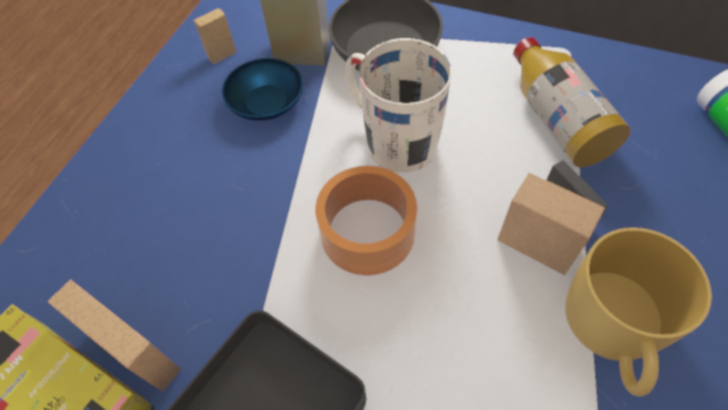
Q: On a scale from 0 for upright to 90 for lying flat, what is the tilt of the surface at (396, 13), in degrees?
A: 35 deg
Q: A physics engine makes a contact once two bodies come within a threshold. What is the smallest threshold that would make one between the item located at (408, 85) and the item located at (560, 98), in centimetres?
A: 10.3 centimeters
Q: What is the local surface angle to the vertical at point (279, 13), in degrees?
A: 0 deg
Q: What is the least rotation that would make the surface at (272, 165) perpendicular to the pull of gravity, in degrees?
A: 0 deg
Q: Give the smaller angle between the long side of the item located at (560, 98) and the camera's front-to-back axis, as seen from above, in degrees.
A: 17 deg
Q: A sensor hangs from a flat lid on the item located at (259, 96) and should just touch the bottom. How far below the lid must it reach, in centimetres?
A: 2.2 centimeters
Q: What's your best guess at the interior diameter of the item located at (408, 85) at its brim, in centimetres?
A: 8.3 centimeters
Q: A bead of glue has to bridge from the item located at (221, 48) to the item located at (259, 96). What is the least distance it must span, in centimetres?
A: 4.8 centimeters
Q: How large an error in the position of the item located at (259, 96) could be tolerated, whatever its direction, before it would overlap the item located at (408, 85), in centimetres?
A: 6.0 centimeters
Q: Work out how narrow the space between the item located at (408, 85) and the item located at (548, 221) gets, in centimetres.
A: 9.8 centimeters
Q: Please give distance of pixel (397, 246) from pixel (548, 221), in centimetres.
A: 13.1 centimeters
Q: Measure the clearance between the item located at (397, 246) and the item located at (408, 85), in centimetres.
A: 2.7 centimeters
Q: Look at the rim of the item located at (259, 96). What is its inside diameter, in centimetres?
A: 8.9 centimeters
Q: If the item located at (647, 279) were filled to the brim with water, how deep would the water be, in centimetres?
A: 7.2 centimeters
